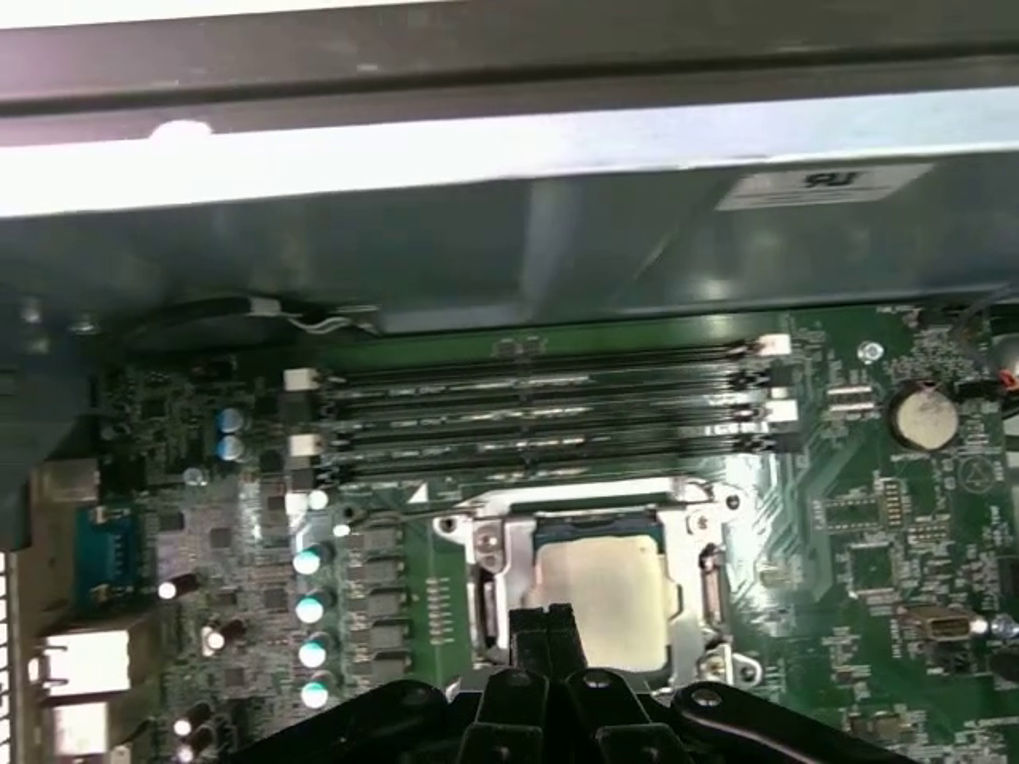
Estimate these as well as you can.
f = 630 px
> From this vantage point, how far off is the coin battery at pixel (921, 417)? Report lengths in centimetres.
21 centimetres or so.
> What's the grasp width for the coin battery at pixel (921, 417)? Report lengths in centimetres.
Something like 2 centimetres.
